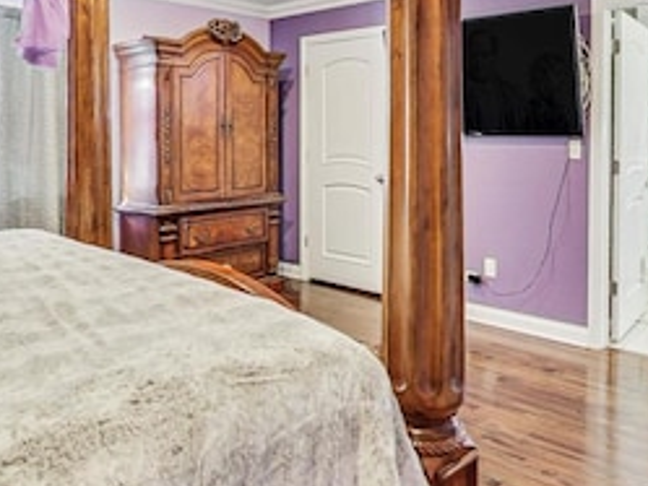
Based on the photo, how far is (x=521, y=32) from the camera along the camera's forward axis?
11.8 feet

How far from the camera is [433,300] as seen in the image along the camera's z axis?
148cm

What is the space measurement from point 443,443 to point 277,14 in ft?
13.8

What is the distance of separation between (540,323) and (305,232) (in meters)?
2.02

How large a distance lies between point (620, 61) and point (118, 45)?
3.04 m

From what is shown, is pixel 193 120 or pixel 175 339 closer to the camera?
pixel 175 339

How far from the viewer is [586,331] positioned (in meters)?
3.68

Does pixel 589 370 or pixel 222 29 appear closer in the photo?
pixel 589 370

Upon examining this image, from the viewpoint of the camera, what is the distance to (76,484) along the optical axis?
931mm

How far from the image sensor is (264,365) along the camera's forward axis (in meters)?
1.23

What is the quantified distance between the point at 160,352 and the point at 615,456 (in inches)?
78.1

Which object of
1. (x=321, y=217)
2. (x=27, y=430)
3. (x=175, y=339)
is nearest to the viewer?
(x=27, y=430)

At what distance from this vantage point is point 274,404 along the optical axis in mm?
1173

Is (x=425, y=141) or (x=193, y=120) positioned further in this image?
(x=193, y=120)

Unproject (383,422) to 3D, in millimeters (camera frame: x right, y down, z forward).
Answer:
(118, 345, 1337)

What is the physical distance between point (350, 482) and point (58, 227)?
293 centimetres

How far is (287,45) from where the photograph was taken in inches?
198

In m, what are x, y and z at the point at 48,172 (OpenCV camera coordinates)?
(-1.59, -0.43, 3.61)

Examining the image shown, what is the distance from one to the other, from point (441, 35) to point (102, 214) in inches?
71.4

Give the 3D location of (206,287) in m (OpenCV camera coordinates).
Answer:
(-0.31, 0.10, 1.72)

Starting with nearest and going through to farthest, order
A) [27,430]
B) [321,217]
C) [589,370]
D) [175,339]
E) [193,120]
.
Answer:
[27,430]
[175,339]
[589,370]
[193,120]
[321,217]

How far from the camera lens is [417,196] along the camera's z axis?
56.6 inches

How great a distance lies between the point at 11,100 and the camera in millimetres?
3470
